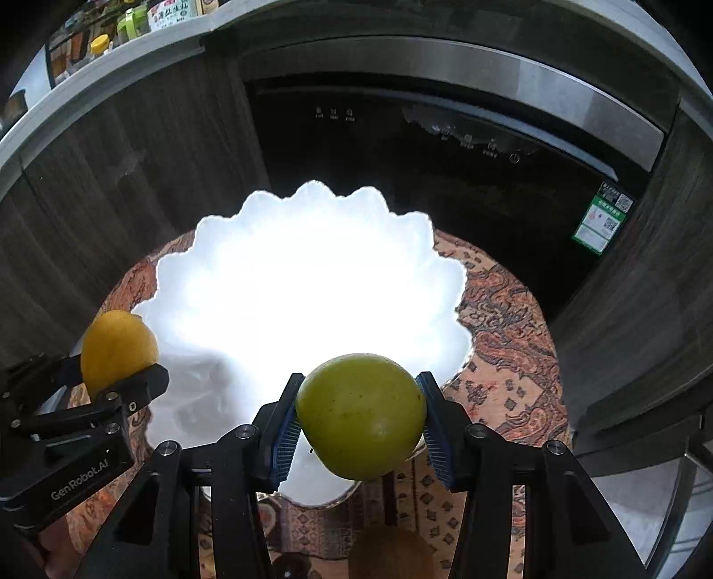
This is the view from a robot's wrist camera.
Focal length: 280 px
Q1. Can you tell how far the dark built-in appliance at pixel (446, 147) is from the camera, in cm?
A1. 27.3

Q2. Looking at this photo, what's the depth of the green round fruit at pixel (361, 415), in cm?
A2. 7.7

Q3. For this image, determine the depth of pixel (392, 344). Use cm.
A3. 22.1

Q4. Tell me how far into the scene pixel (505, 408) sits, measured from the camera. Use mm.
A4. 197

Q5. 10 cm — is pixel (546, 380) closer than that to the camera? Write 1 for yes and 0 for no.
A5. 0

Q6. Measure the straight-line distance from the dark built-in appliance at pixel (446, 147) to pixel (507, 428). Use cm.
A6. 30.1

